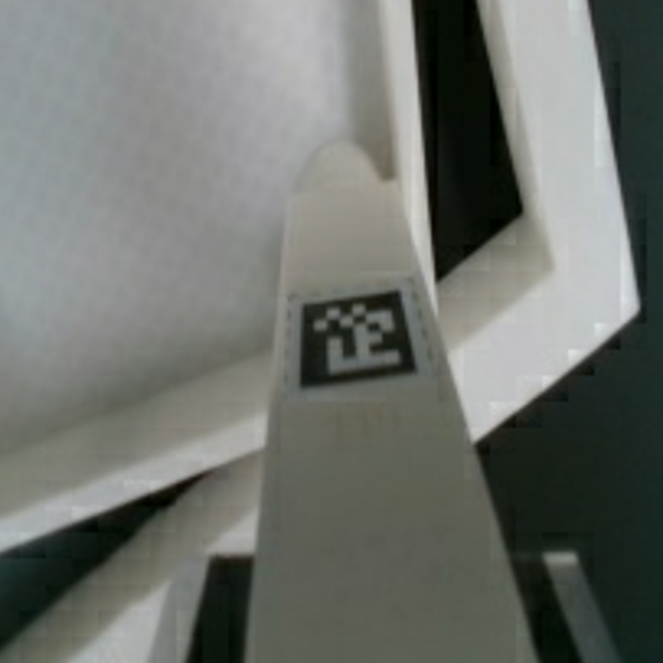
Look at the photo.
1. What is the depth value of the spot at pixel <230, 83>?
5.5 inches
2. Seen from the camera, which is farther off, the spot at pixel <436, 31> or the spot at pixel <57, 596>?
The spot at pixel <57, 596>
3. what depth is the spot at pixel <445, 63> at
6.3 inches
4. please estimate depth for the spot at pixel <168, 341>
6.2 inches
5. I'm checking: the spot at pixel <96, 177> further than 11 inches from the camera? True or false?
False
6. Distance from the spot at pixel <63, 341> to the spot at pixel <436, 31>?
4.9 inches
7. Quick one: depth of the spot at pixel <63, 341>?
6.2 inches
